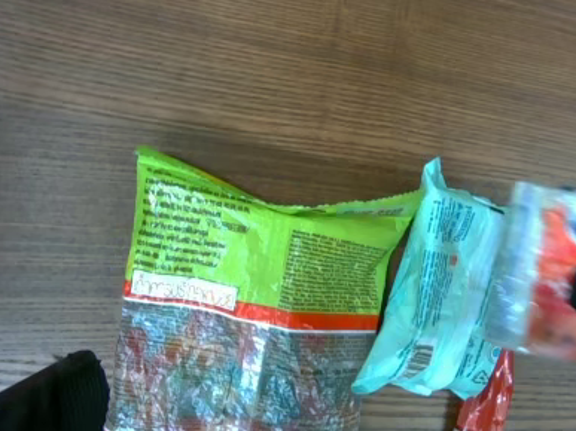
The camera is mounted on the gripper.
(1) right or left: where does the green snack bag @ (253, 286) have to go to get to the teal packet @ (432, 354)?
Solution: right
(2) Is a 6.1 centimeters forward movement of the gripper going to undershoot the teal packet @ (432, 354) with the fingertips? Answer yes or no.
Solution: Yes
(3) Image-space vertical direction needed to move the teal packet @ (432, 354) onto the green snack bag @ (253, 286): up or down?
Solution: up
